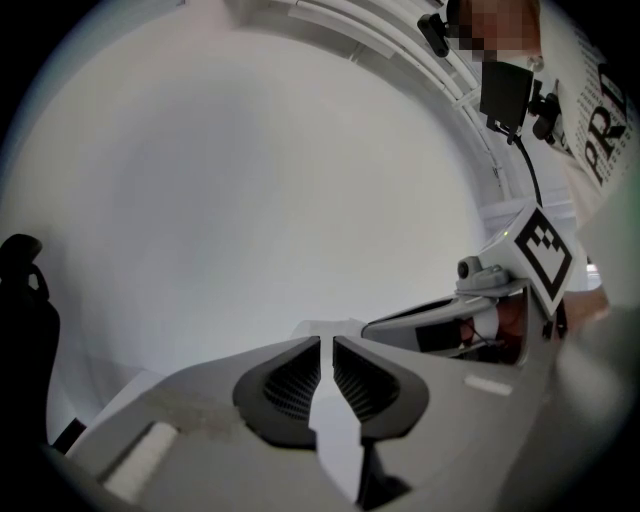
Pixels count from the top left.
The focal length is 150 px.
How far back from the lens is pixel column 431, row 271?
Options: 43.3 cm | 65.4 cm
65.4 cm
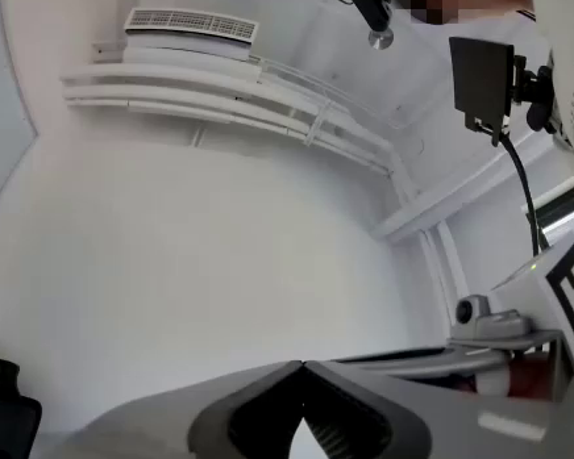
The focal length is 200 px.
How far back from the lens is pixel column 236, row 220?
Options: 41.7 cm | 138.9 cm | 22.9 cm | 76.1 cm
138.9 cm
